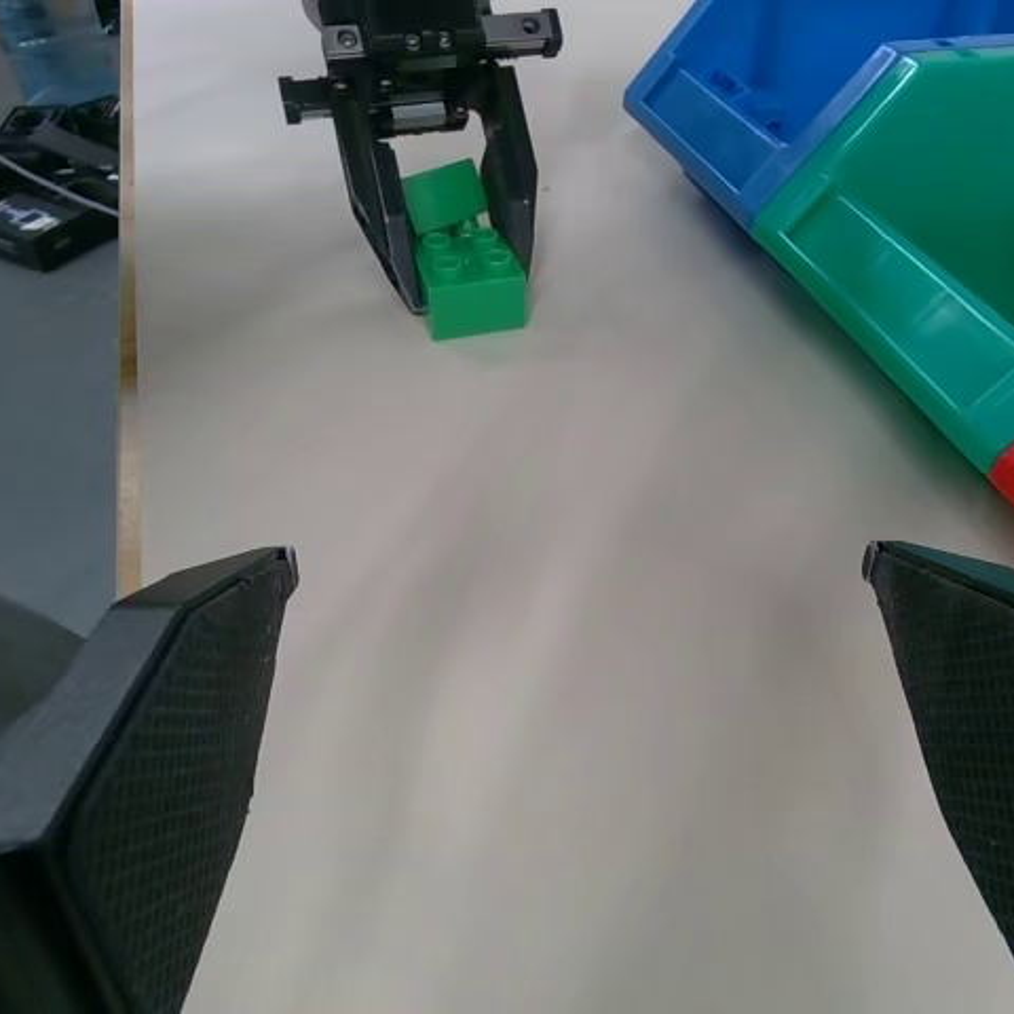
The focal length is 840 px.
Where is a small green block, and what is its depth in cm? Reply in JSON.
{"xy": [446, 199], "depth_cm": 27.5}
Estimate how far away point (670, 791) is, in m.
0.163
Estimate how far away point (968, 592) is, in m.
0.081
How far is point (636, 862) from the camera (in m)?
0.153
